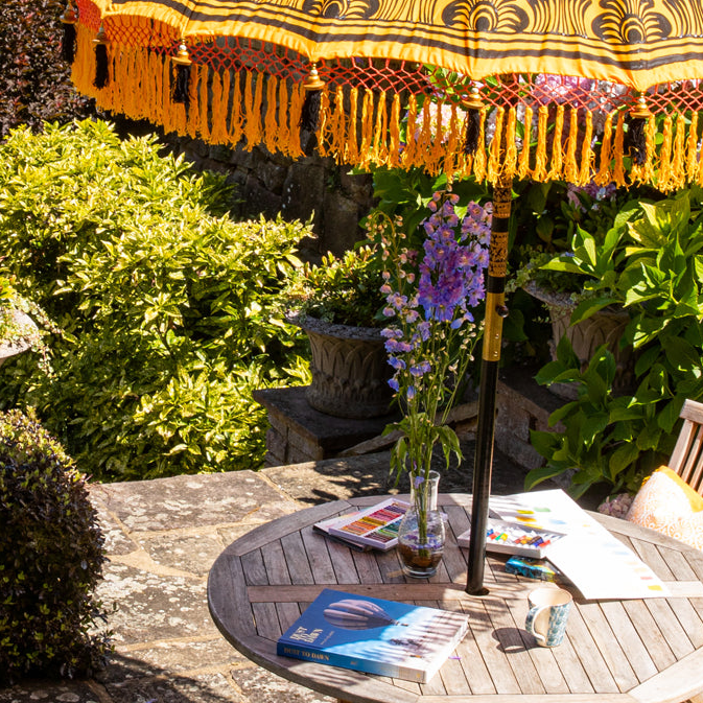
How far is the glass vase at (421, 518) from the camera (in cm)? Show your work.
Edges: (421, 475), (421, 577)
Real span ≈ 24.1 cm
Span in pixels = 577 - 475 = 102 px
Focal length ≈ 1310 px
Distance = focal length × real span / span in pixels = 1310 × 24.1 / 102 = 309.5 cm
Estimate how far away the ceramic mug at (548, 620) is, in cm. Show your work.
Edges: (548, 585), (548, 647)
Real span ≈ 13.1 cm
Span in pixels = 647 - 585 = 62 px
Distance = focal length × real span / span in pixels = 1310 × 13.1 / 62 = 276.8 cm
